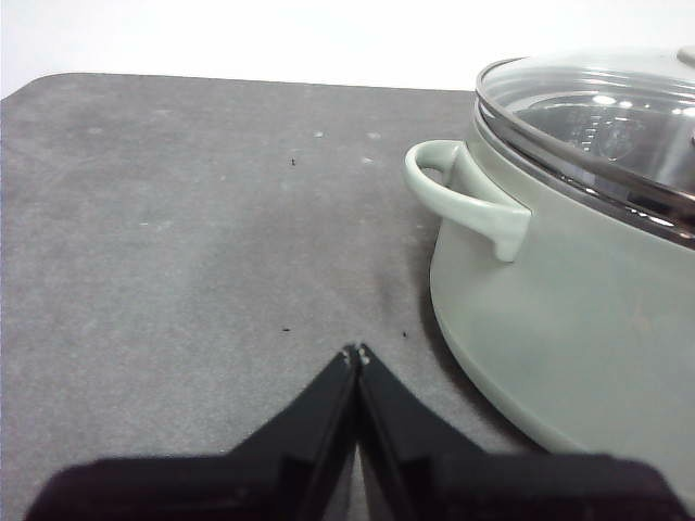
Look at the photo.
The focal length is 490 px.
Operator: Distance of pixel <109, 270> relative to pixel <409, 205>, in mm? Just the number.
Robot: 249
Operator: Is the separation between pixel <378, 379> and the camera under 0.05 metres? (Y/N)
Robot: N
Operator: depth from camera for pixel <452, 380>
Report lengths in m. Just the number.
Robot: 0.282
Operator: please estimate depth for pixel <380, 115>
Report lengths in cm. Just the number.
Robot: 63.6
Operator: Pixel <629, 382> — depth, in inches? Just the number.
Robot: 7.2
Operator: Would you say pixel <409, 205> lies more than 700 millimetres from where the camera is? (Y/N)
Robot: N
